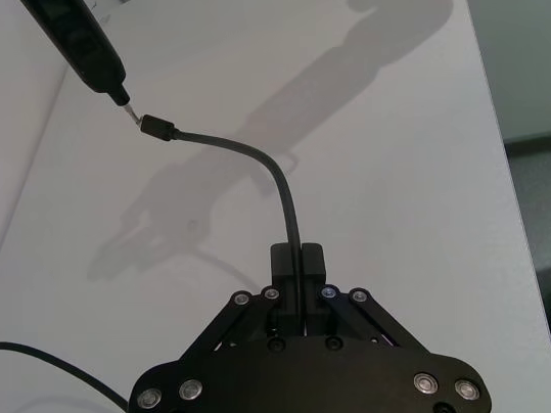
how far away is pixel (310, 72) from the camera in this shot
[mm] Number only. -> 401
How far does pixel (188, 290) lie from the point of view of this shot, in mm? Number only. -> 321
How far from the camera would you say pixel (410, 222) is, in mm? Number only. -> 278
